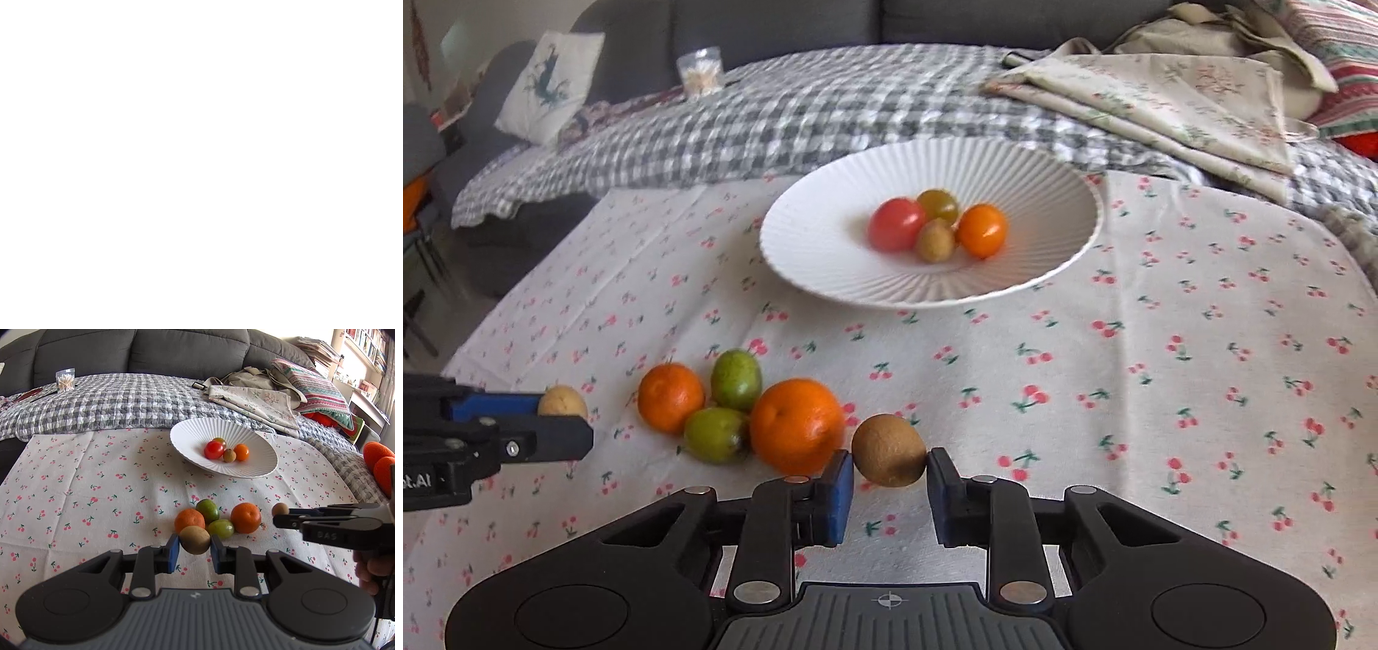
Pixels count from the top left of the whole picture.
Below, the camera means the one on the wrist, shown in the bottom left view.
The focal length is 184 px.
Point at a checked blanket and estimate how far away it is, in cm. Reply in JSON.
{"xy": [111, 402], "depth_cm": 37.9}
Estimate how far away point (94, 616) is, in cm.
4.3
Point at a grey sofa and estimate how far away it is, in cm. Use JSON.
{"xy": [138, 351], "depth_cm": 66.5}
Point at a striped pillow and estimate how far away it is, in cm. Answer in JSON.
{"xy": [318, 387], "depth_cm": 55.3}
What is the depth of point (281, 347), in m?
0.749
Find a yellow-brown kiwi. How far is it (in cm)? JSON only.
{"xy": [194, 540], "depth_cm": 13.7}
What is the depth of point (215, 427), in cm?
40.7
